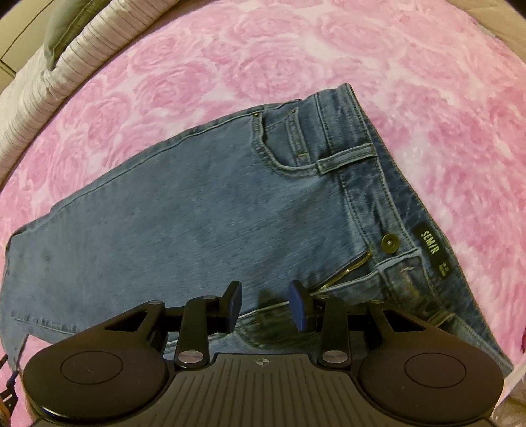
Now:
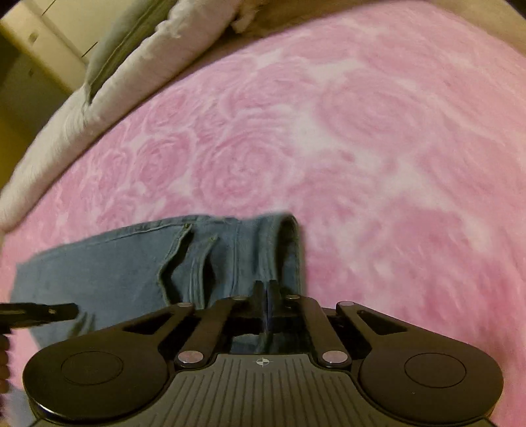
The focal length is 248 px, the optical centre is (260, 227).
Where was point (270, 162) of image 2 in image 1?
[300, 66]
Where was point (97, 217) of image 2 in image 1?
[103, 160]
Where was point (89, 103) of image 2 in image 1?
[51, 69]
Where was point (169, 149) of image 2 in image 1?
[180, 76]
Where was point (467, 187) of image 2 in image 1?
[433, 75]
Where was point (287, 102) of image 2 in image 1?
[290, 31]
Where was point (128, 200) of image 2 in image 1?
[146, 127]
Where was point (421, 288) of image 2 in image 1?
[433, 123]
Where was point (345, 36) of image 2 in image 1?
out of view
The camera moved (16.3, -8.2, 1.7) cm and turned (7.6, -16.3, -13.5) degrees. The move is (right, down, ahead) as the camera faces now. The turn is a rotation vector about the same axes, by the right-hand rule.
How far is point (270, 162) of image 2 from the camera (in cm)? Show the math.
Same point in image 1: (300, 66)
Lens distortion: too large to triangulate
Estimated depth ≈ 24.5 cm
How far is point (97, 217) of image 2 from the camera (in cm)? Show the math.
Same point in image 1: (103, 160)
Lens distortion: too large to triangulate
Estimated depth ≈ 35.5 cm
